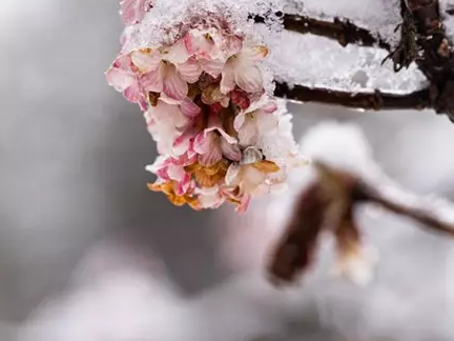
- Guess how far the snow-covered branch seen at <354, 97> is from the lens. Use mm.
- The camera is 295 millimeters from the snow-covered branch seen at <354, 97>.
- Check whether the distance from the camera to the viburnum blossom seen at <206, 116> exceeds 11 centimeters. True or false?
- True.
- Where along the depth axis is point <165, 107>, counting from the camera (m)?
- 0.28 meters or so.
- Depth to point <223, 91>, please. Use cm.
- It's about 27 centimeters away.
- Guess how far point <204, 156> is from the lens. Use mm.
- Its depth is about 282 millimeters.
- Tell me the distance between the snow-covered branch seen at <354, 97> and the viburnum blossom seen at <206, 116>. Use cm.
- ~4 centimeters
